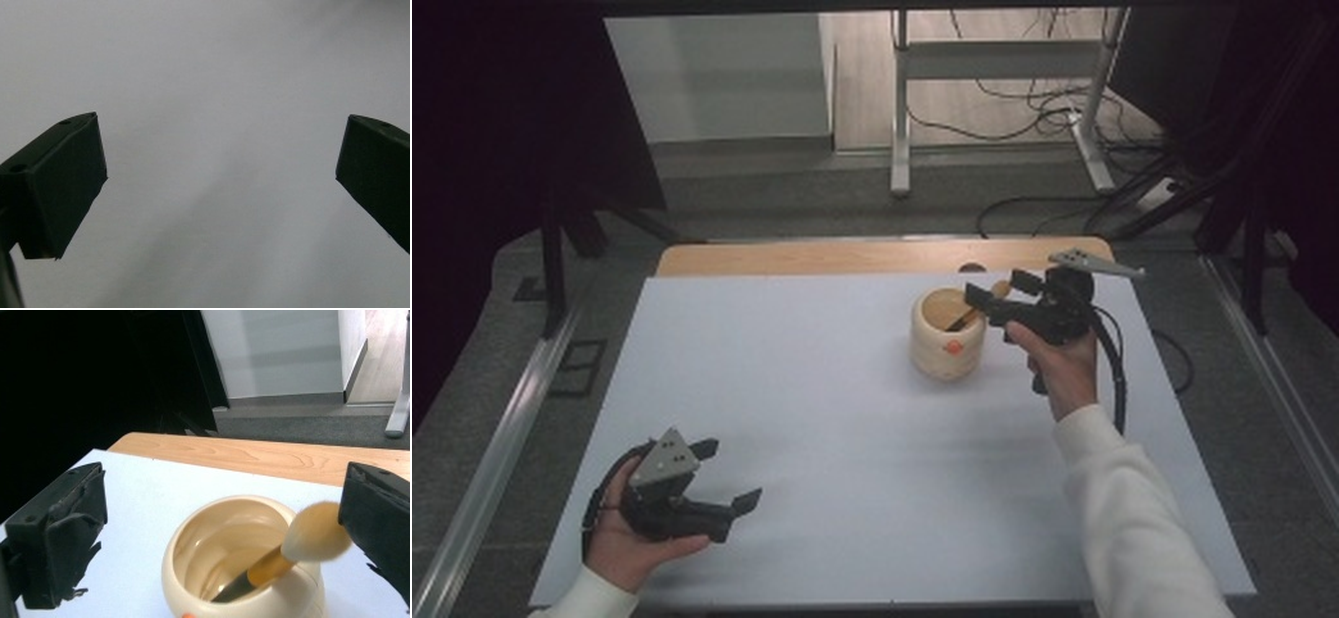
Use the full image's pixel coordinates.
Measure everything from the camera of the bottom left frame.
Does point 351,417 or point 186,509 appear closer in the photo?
point 186,509

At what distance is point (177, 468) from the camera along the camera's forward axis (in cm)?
44.2

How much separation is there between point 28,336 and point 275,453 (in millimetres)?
1105

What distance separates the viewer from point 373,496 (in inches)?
3.12

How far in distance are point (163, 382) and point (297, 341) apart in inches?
29.20

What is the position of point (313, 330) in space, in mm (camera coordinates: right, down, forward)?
(543, -673, 1409)

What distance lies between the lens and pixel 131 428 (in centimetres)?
149.4

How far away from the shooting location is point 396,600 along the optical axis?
0.210 meters

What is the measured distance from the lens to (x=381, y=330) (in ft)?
6.982

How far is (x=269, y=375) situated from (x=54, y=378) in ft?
3.810

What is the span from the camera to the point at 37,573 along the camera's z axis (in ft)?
0.214

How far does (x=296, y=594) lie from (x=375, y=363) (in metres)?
2.042

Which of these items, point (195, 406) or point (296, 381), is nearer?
point (195, 406)

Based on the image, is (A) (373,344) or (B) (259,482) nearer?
(B) (259,482)

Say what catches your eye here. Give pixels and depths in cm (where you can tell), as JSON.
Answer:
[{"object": "bowl", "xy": [226, 541], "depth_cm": 22.7}, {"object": "brush", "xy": [309, 535]}]

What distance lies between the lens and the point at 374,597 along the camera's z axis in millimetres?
215

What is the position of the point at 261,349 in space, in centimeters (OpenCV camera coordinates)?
(31.7, -65.5, 159.6)

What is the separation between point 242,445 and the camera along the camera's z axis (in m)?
0.463
